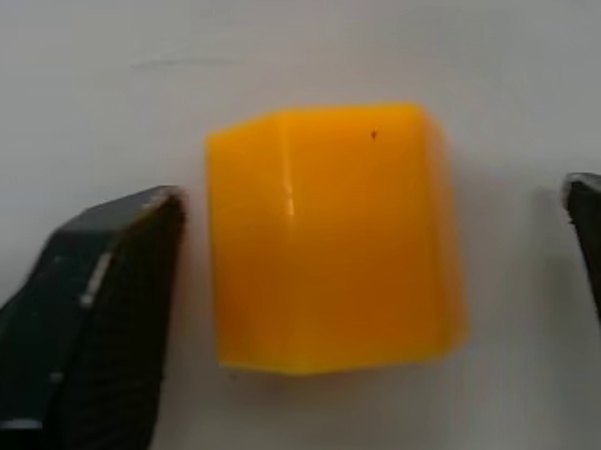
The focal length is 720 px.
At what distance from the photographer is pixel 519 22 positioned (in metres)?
0.112

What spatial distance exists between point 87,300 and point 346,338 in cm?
3.1

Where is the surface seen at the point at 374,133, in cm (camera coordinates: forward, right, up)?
(8.9, 0.9, 1.1)

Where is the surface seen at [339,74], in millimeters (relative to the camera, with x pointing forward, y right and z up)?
(108, 6, 23)

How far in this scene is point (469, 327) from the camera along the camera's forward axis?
4.15 inches

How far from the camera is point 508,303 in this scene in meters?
0.106

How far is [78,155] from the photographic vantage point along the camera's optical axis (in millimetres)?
102

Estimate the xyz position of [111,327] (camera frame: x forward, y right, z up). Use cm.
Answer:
(7.1, -1.8, -1.0)

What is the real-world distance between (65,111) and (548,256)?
0.074 metres

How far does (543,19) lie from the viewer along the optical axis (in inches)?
4.44

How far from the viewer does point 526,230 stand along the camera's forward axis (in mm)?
108

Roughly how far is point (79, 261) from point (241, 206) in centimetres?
2.6

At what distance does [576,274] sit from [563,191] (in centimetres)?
1.2

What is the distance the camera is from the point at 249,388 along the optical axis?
102 millimetres

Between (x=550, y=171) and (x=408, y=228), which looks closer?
(x=408, y=228)

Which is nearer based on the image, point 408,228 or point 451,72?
point 408,228

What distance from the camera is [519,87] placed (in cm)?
11.1

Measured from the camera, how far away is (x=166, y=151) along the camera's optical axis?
0.339 ft

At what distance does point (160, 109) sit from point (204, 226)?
18 millimetres
